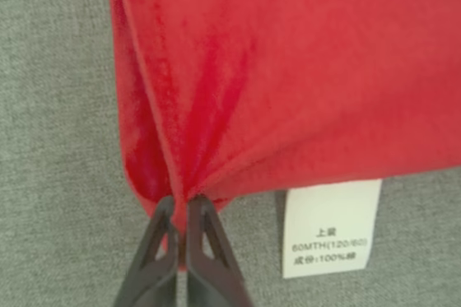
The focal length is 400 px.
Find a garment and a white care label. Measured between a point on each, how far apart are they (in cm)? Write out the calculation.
Garment: pixel (379, 30), depth: about 11.7 cm
White care label: pixel (331, 211), depth: about 11.9 cm
Offset in the image plane: about 5.5 cm
Depth offset = 11.9 - 11.7 = 0.2 cm
Straight-line distance = sqrt(offset in the image plane^2 + depth offset^2) = sqrt(5.5^2 + 0.2^2) = 5.5 cm
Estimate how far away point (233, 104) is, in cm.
11.6
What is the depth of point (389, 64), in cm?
11.6
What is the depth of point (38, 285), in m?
0.12
